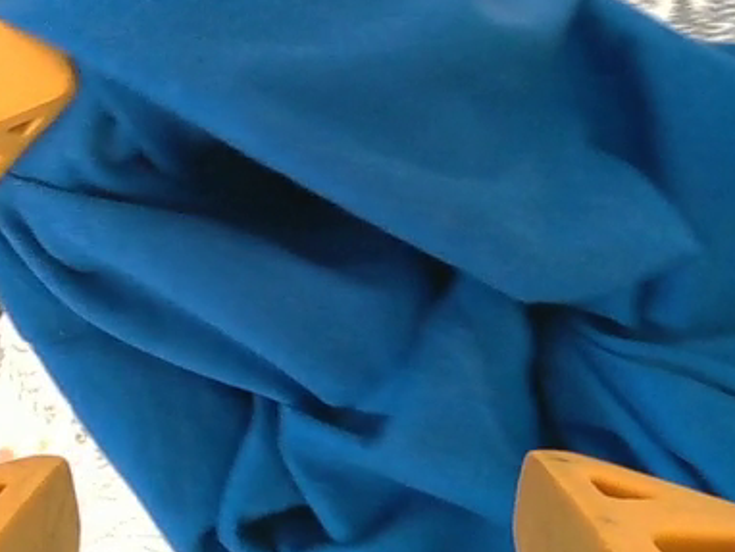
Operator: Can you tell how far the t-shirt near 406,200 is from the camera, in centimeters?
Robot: 16.7 cm.
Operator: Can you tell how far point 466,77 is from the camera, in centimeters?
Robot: 18.5 cm.
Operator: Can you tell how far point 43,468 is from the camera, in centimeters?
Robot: 8.4 cm.
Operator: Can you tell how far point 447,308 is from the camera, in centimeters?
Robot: 19.1 cm.
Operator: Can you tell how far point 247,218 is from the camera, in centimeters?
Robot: 17.5 cm.
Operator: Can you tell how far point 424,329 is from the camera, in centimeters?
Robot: 19.0 cm.
